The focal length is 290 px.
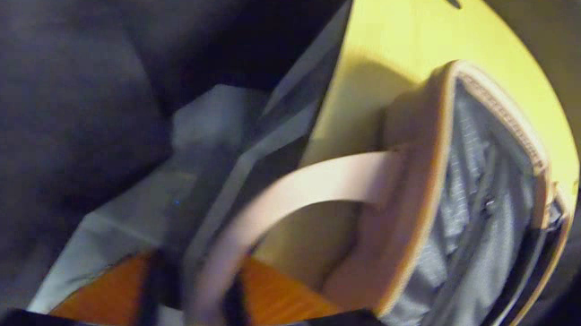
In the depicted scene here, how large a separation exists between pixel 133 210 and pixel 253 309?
0.80 meters

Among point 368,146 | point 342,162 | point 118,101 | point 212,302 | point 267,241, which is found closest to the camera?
point 212,302

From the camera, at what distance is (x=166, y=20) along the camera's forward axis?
0.35m

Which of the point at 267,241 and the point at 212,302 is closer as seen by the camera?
the point at 212,302

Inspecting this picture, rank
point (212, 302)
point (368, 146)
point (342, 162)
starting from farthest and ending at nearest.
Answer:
point (368, 146) → point (342, 162) → point (212, 302)

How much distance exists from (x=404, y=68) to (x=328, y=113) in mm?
108

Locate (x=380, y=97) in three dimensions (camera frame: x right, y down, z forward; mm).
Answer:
(75, -55, 219)

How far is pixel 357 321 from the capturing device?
0.265 ft

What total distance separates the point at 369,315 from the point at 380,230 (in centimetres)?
7.1

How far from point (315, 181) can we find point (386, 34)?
0.642 feet

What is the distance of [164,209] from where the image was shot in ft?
2.60

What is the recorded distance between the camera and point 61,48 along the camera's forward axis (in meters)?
0.21

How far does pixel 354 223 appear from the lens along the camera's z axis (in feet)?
0.60

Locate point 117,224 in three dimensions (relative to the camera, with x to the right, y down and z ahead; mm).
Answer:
(-486, 221, 726)

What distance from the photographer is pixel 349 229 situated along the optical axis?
0.18 metres

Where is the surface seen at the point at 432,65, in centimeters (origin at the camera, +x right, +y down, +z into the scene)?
(15.5, -10.2, 25.7)

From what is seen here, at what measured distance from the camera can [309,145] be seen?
0.613ft

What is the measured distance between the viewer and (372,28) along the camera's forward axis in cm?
23.4

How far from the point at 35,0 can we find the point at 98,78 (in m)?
0.15

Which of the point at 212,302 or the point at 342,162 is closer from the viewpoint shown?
the point at 212,302

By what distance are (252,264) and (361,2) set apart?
26.7 cm

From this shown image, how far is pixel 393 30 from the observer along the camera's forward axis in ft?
0.80

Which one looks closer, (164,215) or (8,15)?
(8,15)
